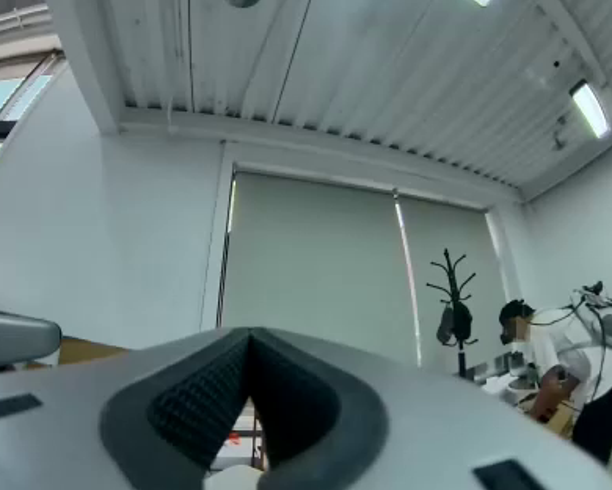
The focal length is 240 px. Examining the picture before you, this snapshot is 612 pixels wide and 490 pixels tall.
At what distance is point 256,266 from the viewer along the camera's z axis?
1813 millimetres

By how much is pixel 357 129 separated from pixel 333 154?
1.124 feet

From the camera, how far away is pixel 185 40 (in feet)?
3.624

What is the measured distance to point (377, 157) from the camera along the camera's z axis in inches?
90.79

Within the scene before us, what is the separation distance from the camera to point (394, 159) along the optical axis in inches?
94.18

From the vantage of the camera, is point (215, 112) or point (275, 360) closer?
point (275, 360)

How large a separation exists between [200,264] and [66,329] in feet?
3.287

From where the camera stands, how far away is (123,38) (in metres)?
0.954

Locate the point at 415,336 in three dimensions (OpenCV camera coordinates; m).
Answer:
(1.008, 0.839, 2.141)

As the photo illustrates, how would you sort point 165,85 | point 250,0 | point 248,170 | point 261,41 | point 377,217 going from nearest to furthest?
point 250,0 → point 261,41 → point 165,85 → point 248,170 → point 377,217

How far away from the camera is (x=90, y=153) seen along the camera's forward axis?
135.6 cm

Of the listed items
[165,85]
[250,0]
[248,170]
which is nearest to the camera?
[250,0]

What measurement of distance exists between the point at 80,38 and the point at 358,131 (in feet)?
7.803

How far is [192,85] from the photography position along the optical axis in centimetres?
146.6

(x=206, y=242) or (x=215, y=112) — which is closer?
(x=206, y=242)

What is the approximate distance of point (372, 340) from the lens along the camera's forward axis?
197.9 centimetres

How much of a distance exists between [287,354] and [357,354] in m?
0.026

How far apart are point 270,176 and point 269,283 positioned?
0.976 meters

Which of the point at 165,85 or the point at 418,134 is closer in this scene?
the point at 165,85

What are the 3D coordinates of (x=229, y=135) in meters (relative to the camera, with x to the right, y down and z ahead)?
(-0.620, -0.923, 1.800)

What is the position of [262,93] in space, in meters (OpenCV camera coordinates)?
(-0.302, -1.206, 1.648)

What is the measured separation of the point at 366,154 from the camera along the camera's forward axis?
89.10 inches

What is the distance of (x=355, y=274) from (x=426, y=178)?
1.484 metres
